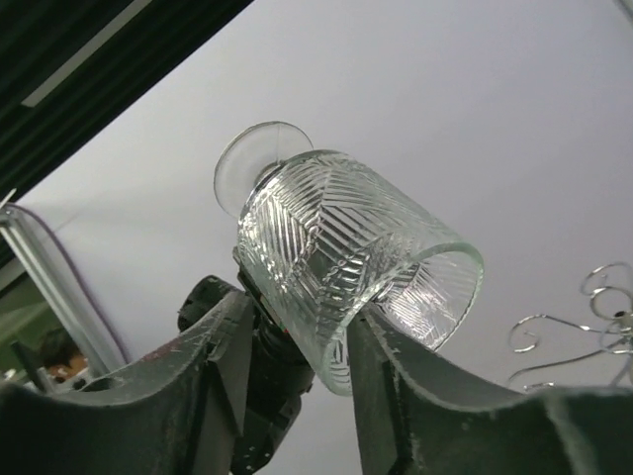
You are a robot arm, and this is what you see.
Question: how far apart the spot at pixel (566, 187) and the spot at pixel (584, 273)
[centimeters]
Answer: about 13.2 cm

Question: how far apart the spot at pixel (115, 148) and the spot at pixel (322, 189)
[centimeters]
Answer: about 69.1 cm

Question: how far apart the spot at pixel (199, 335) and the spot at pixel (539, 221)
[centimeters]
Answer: about 65.5 cm

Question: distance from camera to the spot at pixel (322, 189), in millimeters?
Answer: about 148 mm

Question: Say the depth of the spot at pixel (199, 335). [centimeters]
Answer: about 9.8 cm

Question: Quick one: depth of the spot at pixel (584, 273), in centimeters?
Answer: about 64.3 cm

